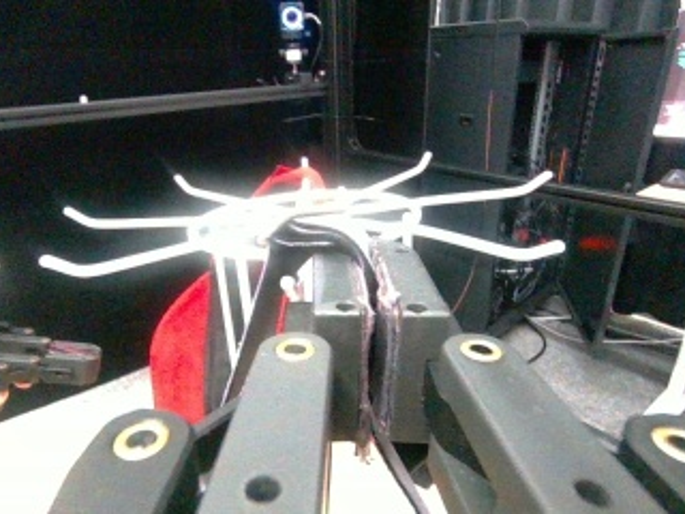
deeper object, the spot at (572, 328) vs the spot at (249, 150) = the spot at (572, 328)
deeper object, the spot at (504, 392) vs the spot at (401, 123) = the spot at (401, 123)
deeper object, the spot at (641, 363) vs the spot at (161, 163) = the spot at (641, 363)
